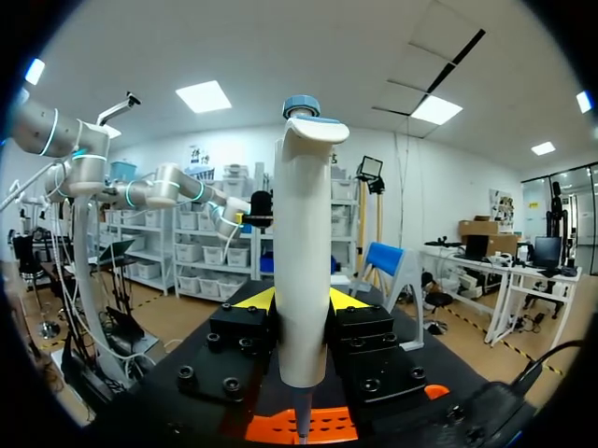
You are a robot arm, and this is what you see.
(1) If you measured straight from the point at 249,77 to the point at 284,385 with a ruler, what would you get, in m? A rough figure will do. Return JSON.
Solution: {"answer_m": 2.41}
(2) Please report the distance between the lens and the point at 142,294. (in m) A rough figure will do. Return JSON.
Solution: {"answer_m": 1.95}
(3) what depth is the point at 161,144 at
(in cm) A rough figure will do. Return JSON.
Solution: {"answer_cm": 281}
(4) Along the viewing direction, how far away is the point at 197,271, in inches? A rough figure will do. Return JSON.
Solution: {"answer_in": 97}
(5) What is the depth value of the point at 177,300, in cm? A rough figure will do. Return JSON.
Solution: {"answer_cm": 210}
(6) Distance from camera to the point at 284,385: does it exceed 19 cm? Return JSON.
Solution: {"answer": true}
